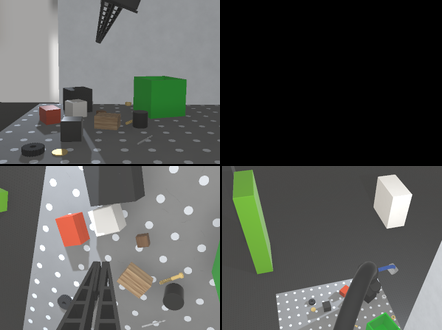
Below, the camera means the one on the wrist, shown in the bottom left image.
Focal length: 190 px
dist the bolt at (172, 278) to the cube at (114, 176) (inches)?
~7.1 in.
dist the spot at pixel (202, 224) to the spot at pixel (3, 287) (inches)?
~80.4 in.
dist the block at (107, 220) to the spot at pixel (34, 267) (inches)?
~8.7 in.
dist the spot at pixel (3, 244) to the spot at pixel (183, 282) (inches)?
~67.5 in.
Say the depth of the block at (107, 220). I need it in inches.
~10.4 in.
